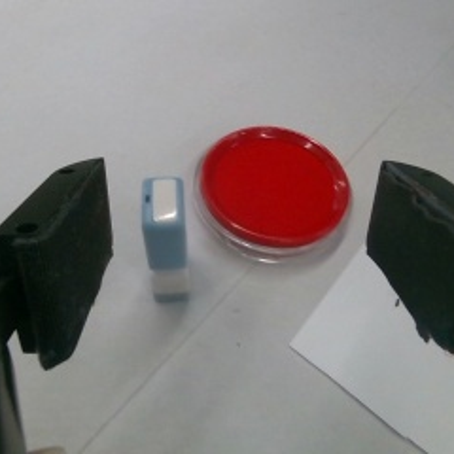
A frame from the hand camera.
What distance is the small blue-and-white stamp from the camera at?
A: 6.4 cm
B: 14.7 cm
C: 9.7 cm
B
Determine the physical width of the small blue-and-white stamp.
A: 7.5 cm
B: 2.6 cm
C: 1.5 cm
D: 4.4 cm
C
